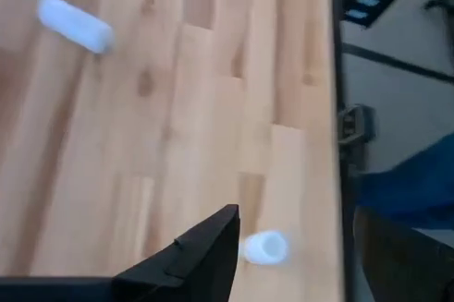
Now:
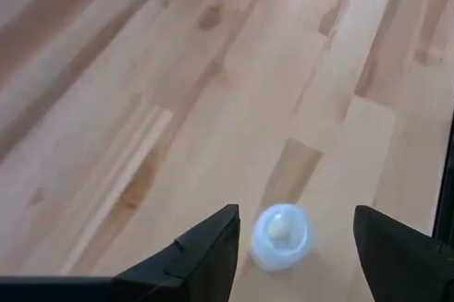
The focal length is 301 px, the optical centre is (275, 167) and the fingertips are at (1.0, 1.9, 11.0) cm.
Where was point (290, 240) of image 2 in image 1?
[273, 244]
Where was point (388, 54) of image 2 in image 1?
[286, 82]
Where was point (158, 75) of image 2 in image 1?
[126, 149]
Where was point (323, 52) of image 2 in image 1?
[242, 92]
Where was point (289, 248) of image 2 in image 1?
[274, 249]
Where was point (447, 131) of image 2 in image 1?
[333, 133]
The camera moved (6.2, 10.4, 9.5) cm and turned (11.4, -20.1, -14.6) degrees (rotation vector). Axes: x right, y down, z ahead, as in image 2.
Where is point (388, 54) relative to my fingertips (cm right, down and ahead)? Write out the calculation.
Same point in image 1: (286, 82)
Lens distortion: small
Without the rotation = (286, 82) rotated by (-11.4, 20.1, 14.6) degrees = (410, 159)
Parallax in y = 159 − 54 = 105 px
Pixels from centre = 159 − 167 = -8 px
Depth = (focal length × move down − pixels from centre × move ahead) ÷ parallax = (301 × 10.4 − (-8) × 9.5) ÷ 105 = (3130.4 − (-76)) ÷ 105 = 3206.4 ÷ 105 = 30.5 cm
Right of the camera ≈ 11.6 cm
Down from the camera ≈ -11.7 cm
From the fingertips = (right, down, depth) − fingertips = (11.6, -11.7, 30.5) − (1.0, 1.9, 11.0) = (10.6, -13.6, 19.5) cm
Is that point where the fingertips would close? no
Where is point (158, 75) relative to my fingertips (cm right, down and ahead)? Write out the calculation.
Same point in image 1: (126, 149)
Lens distortion: small
Without the rotation = (126, 149) rotated by (-11.4, 20.1, 14.6) degrees = (242, 187)
Parallax in y = 187 − 75 = 112 px
Pixels from centre = 187 − 167 = 20 px
Depth = (focal length × move down − pixels from centre × move ahead) ÷ parallax = (301 × 10.4 − 20 × 9.5) ÷ 112 = (3130.4 − 190) ÷ 112 = 2940.4 ÷ 112 = 26.3 cm
Right of the camera ≈ -10.3 cm
Down from the camera ≈ -8.2 cm
From the fingertips = (right, down, depth) − fingertips = (-10.3, -8.2, 26.3) − (1.0, 1.9, 11.0) = (-11.3, -10.1, 15.3) cm
Is that point where the fingertips would close? no
